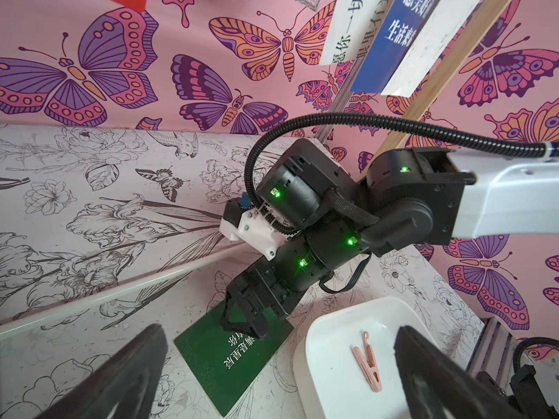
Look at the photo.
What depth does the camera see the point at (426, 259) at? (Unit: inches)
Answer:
28.4 in.
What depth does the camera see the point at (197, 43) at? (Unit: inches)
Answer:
18.9 in.
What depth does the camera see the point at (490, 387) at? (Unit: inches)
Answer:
17.5 in.
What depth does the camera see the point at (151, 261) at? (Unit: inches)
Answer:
13.6 in.
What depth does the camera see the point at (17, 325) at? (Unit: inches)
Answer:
9.5 in.
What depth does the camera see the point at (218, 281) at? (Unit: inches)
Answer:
14.5 in.
